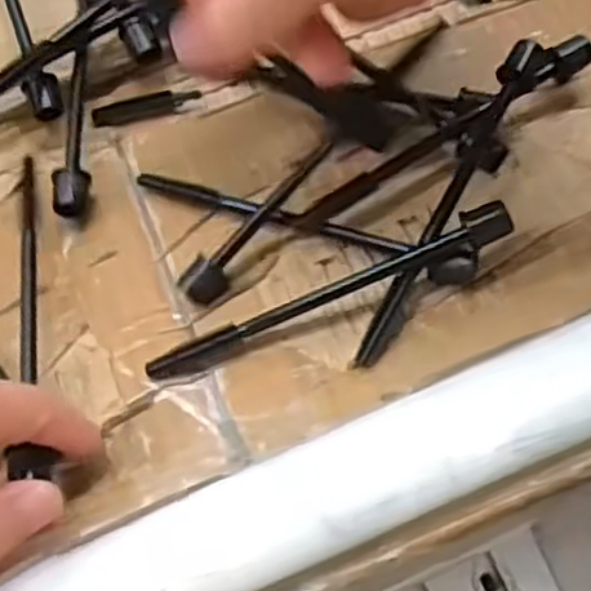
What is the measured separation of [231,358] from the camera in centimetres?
24.0

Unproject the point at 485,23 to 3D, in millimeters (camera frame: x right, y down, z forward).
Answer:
(60, -85, 285)

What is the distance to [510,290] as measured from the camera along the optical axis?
239 millimetres

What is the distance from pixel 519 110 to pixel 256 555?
0.154 m

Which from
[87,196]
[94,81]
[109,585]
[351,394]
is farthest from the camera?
[94,81]

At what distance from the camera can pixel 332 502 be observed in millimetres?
205

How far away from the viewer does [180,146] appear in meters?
0.276

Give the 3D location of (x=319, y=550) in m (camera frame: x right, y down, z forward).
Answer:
(0.005, 0.057, 0.203)

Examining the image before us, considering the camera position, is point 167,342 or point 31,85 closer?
point 167,342

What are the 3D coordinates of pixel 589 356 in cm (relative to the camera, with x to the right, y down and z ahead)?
(6.9, 1.4, 21.3)

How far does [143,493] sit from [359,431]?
0.179 feet

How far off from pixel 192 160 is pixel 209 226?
0.075 ft

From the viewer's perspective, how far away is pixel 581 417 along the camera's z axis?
0.683 ft

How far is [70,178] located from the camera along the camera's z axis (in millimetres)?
260

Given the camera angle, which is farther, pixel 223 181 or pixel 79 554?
pixel 223 181

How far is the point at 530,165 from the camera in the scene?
0.849 ft

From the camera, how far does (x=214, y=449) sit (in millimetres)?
227

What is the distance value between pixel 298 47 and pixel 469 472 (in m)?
0.110

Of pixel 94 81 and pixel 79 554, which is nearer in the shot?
pixel 79 554

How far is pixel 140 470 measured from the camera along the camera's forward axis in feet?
0.739

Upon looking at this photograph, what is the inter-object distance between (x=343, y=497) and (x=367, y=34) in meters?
0.156

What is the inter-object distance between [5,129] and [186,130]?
58mm

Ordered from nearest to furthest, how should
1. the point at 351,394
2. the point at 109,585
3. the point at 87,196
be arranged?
the point at 109,585, the point at 351,394, the point at 87,196
